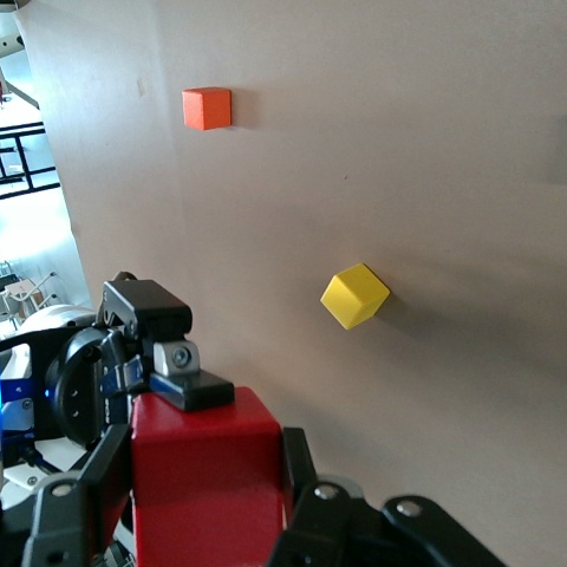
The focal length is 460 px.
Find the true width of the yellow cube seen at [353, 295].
2.6 inches
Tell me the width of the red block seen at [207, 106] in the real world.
2.7 inches
